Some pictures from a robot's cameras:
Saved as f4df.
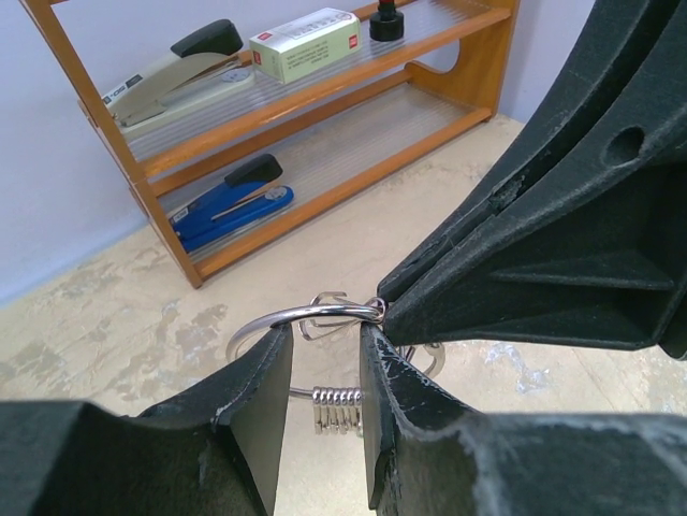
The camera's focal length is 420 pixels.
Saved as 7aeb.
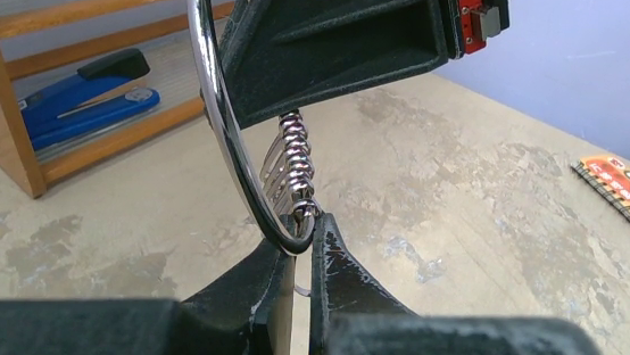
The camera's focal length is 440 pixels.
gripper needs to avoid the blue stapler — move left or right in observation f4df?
Right.
